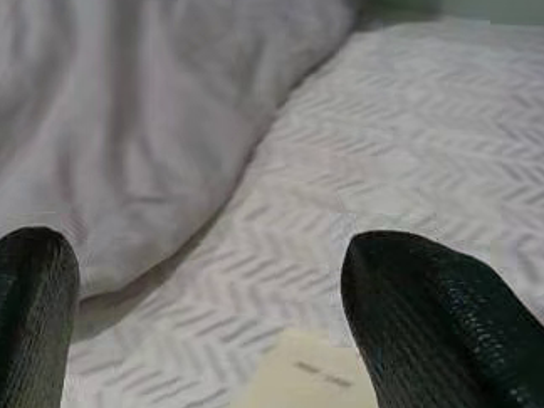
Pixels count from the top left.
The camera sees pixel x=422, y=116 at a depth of 73 cm.
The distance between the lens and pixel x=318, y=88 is 78 cm.
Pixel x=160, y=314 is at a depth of 48 cm.
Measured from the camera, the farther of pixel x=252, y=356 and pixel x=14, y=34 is pixel x=14, y=34.
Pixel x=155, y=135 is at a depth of 63 cm.
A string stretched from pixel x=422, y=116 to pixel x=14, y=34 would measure 50 cm.
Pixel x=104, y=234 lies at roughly 51 cm from the camera.
